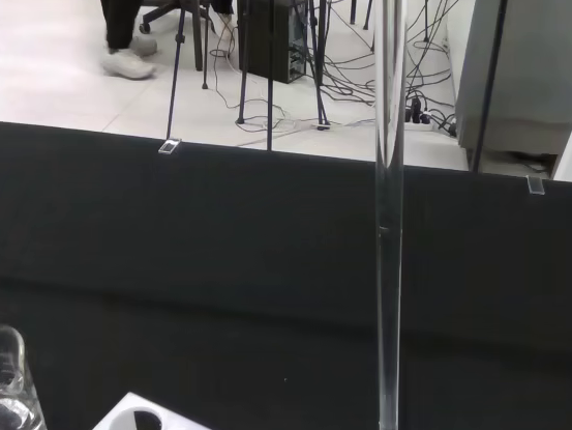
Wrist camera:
Give the depth of the point at 434,43 relative to the camera.
(A) 3.6 m
(B) 6.9 m
A
Give the depth of the point at 358,66 relative to the camera.
(A) 3.4 m
(B) 4.9 m
A
Give the depth of the point at 365,156 relative to the camera.
(A) 4.7 m
(B) 2.5 m
B
Give the depth of the point at 324,73 relative to the camera.
(A) 3.2 m
(B) 6.9 m
A
Give the depth of the point at 432,229 relative to the camera.
(A) 0.3 m
(B) 0.2 m
(C) 0.5 m
(D) 0.7 m
D
Give the depth of the point at 509,293 relative to the camera.
(A) 1.1 m
(B) 0.6 m
B
distance from camera to the point at 278,370?
(A) 0.8 m
(B) 1.2 m
(C) 0.5 m
(D) 1.8 m
C
